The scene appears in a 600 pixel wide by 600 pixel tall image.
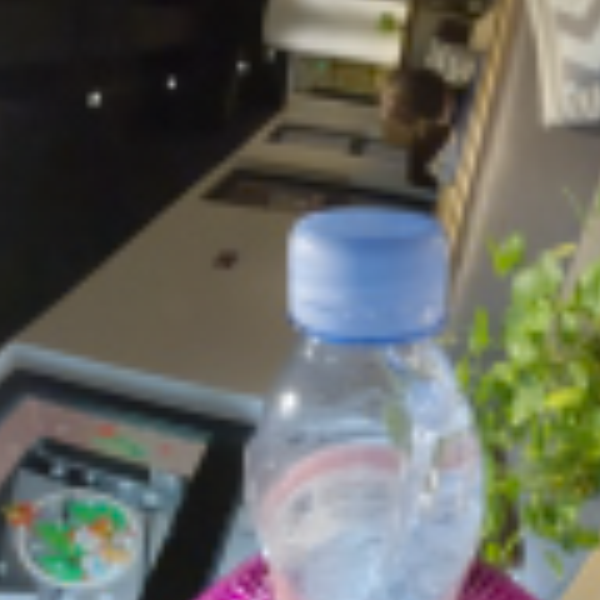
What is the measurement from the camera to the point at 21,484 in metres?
1.464

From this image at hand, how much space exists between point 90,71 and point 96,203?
2.648 ft

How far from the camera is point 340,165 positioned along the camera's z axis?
16.025 ft

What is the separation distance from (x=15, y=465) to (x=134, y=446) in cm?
41.8

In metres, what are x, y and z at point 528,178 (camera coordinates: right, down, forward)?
(0.554, -0.311, 1.245)

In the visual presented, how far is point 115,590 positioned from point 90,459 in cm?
51.3

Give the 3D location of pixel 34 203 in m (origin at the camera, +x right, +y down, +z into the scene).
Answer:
(-1.430, -0.532, 2.643)

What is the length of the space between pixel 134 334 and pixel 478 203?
144.6cm

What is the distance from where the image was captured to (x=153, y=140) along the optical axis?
3.678 m

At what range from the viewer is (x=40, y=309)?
2.243 meters

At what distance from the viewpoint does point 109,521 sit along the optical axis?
141.5 cm

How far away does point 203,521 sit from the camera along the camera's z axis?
148.2cm

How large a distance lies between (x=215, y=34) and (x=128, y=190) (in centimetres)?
164.4

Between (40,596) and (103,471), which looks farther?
(103,471)

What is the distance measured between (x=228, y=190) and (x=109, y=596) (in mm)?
3279

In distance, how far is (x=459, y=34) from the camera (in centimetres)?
338.9

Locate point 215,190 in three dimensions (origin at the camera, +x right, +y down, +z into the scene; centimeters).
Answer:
(-64.7, -82.7, 404.4)

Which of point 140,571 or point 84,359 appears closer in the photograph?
point 140,571

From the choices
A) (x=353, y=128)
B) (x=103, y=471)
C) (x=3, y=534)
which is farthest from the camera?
(x=353, y=128)

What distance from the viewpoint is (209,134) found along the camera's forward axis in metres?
4.494

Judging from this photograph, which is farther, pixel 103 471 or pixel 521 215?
pixel 103 471

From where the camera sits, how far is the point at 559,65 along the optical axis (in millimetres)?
1032

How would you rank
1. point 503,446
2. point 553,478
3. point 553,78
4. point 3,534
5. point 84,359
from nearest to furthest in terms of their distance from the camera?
1. point 553,478
2. point 503,446
3. point 553,78
4. point 3,534
5. point 84,359
